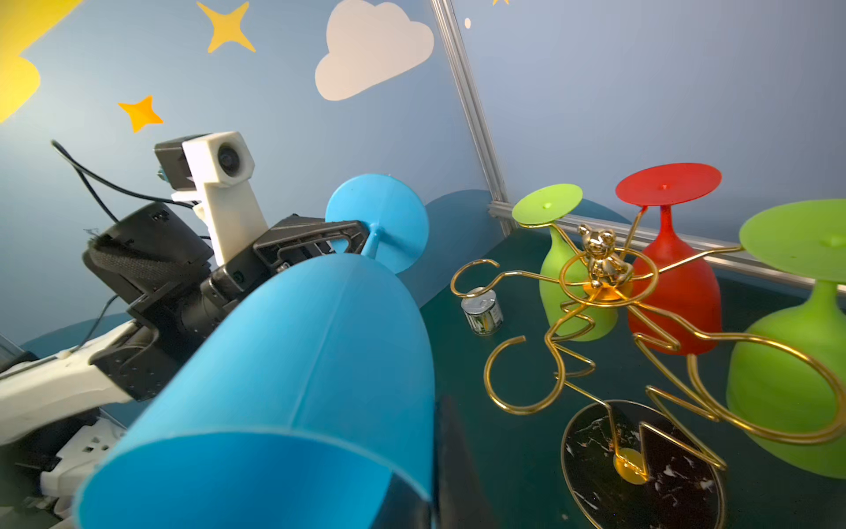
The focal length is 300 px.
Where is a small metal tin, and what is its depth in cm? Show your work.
Position in the image: (483, 313)
Opposite edges: (467, 319), (499, 309)
Apparent size = √((499 - 467)² + (319 - 309)²) = 34 px
Physical size ≈ 7.1 cm
Depth = focal length · physical size / apparent size = 300 · 7.1 / 34 = 62.6 cm
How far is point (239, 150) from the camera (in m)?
0.209
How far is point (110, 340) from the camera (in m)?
0.273
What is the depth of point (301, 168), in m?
0.654
